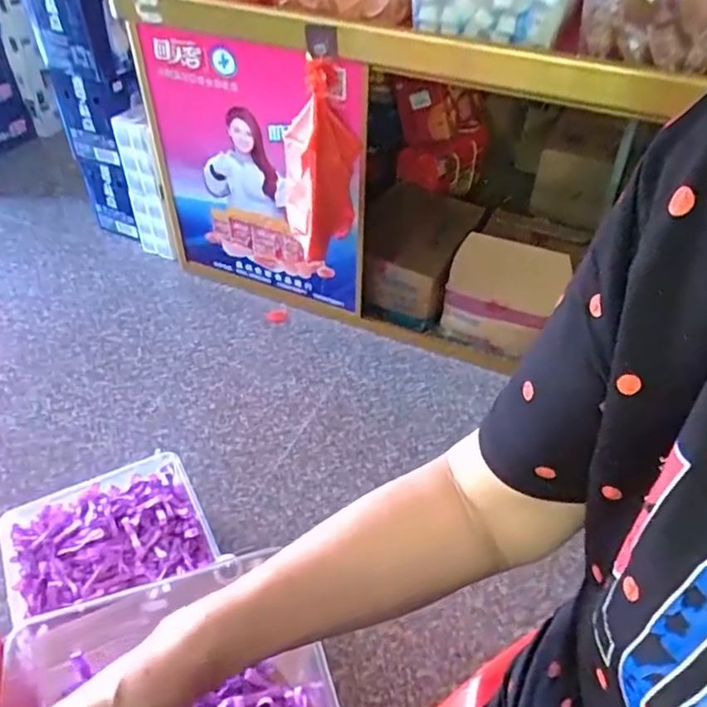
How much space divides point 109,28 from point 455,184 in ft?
3.87

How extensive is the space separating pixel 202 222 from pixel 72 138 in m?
0.50

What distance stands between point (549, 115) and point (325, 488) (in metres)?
1.69

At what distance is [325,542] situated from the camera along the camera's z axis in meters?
0.38

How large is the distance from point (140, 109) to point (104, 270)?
47.2 cm

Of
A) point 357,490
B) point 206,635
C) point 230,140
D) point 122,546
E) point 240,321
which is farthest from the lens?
point 240,321

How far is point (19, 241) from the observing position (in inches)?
79.85

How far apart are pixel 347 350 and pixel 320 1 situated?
0.79m

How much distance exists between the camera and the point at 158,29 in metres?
1.37

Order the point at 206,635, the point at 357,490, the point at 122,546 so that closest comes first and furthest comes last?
1. the point at 206,635
2. the point at 122,546
3. the point at 357,490

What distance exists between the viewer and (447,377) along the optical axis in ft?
5.00

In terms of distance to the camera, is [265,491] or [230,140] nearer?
[265,491]

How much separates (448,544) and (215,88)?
52.49 inches

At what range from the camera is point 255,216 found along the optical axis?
5.321 ft

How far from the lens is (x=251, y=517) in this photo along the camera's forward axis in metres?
1.20

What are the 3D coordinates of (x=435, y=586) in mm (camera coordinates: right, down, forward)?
(50, 142, 371)

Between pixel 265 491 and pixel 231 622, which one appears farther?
pixel 265 491

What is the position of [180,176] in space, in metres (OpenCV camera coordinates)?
(-0.472, -0.483, 1.659)

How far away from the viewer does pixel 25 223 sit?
2108 mm

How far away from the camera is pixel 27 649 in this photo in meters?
0.71

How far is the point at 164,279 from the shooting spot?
1796 millimetres

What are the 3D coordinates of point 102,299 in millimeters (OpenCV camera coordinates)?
(-709, -154, 1719)

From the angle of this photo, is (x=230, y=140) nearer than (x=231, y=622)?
No
